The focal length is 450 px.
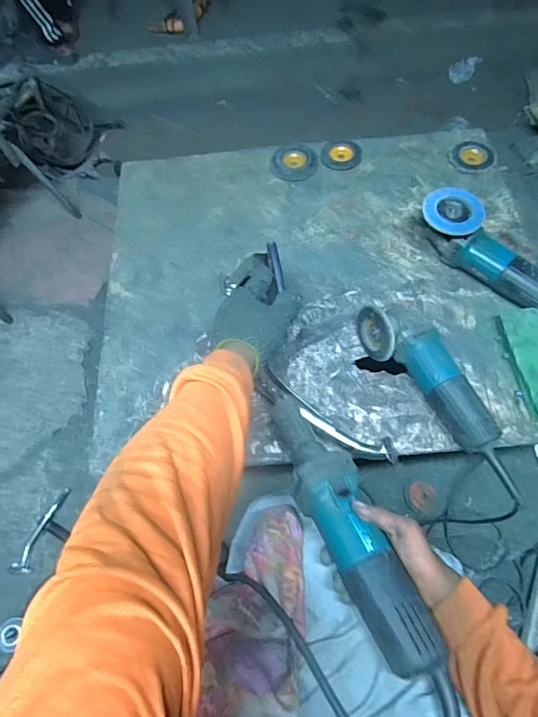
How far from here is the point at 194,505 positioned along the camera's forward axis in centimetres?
31.3

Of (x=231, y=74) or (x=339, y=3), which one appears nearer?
(x=231, y=74)

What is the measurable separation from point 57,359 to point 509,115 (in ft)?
5.759

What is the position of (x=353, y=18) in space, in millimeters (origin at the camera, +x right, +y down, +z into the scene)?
(357, -1435, 1885)

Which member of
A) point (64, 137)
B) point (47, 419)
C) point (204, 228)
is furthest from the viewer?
point (64, 137)

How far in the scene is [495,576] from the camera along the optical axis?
0.921m

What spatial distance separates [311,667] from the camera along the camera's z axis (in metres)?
0.459

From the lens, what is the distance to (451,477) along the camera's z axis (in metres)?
1.016

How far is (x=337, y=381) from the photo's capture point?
726 millimetres

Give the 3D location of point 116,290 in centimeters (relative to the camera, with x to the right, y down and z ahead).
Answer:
(-27.5, -12.2, 80.3)

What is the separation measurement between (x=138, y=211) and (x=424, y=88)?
57.55 inches

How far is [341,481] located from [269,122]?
5.514 ft

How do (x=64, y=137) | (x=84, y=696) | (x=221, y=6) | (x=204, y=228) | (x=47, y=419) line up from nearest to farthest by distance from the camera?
(x=84, y=696)
(x=204, y=228)
(x=47, y=419)
(x=64, y=137)
(x=221, y=6)

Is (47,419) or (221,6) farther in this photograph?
(221,6)

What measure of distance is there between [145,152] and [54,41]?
1.877 feet

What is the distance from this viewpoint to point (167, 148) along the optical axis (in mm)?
1756

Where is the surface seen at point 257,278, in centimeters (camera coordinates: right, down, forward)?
(-1.5, -10.3, 57.8)

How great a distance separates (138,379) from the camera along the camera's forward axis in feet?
2.392

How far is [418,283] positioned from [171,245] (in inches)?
18.16

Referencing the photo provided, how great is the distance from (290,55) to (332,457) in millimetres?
1842

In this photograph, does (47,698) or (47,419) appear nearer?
(47,698)

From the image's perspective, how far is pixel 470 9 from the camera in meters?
1.852

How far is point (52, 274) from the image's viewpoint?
1274 millimetres
